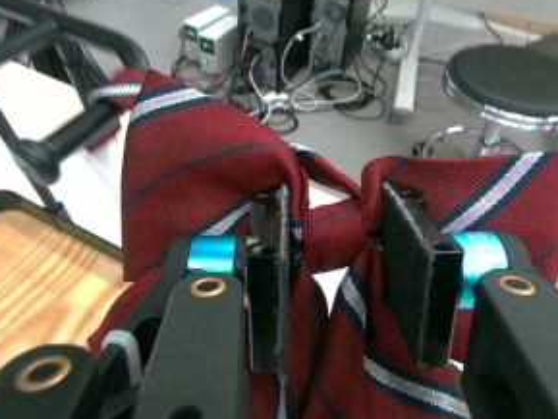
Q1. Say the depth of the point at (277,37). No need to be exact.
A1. 1.41 m.

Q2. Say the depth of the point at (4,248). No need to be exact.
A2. 0.29 m.

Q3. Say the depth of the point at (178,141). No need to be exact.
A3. 0.10 m.

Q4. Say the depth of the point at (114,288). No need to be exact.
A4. 0.28 m.

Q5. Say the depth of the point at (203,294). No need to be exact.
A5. 0.07 m.

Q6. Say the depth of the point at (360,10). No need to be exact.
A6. 1.56 m.

